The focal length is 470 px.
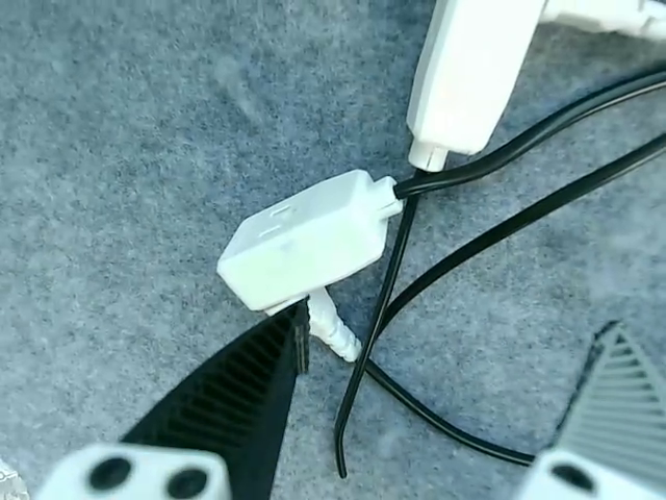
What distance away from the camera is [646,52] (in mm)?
141

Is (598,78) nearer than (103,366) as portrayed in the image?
Yes

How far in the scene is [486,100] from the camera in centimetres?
11.9

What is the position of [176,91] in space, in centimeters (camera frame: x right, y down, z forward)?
(-5.7, -5.7, 17.5)

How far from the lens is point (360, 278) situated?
178mm

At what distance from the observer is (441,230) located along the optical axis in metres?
0.168

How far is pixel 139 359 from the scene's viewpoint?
8.26 inches

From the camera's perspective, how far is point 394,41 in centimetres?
15.4

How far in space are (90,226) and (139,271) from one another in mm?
28

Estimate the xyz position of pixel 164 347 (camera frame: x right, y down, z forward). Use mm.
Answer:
(-72, 44, 205)

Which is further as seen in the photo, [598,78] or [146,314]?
[146,314]

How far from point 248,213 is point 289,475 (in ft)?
0.388

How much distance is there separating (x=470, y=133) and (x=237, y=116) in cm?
8.8

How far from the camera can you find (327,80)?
16.2 centimetres

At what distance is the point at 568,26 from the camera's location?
0.143m

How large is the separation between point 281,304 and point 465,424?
0.096m

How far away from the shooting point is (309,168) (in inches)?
6.75

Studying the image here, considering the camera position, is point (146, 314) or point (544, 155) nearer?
point (544, 155)

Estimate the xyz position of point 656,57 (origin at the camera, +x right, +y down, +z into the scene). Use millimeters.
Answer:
(98, -57, 141)

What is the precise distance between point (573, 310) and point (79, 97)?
20.1cm

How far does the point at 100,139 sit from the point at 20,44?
1.90 inches
